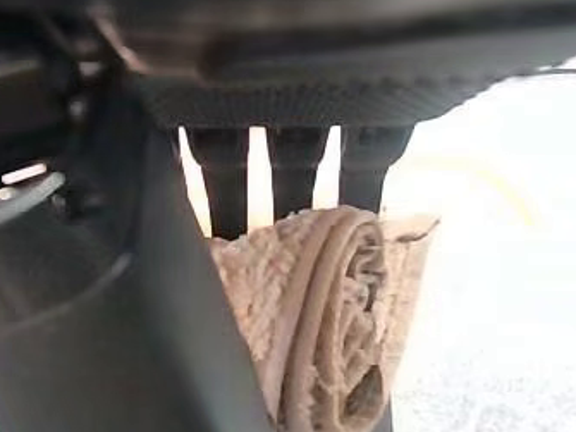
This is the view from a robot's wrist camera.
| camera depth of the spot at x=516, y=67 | 6.4 centimeters |
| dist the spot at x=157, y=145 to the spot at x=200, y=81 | 1.1 centimeters |
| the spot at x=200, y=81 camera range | 6.2 centimeters |
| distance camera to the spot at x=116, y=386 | 6.7 centimeters |
